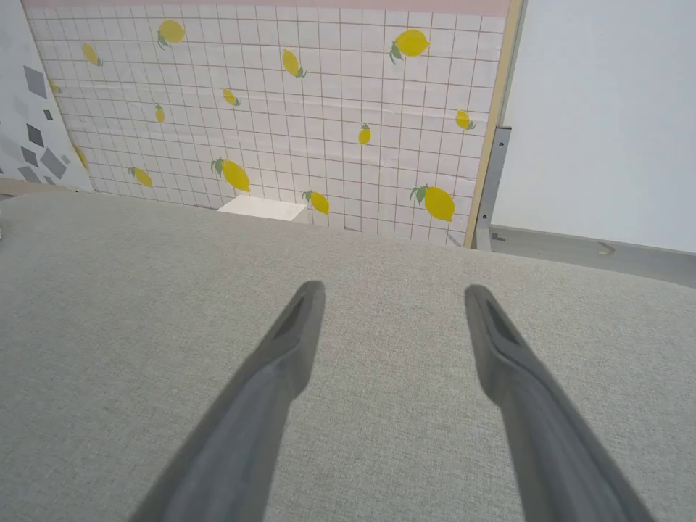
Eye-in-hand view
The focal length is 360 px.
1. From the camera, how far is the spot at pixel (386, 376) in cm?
26.0cm
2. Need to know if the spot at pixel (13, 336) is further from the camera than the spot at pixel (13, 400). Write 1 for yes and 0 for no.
1
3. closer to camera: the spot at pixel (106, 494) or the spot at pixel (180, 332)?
the spot at pixel (106, 494)
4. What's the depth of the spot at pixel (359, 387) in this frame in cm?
25.4cm
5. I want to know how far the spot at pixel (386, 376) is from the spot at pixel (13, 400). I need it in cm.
26.0cm
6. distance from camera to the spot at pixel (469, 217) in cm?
90.3cm
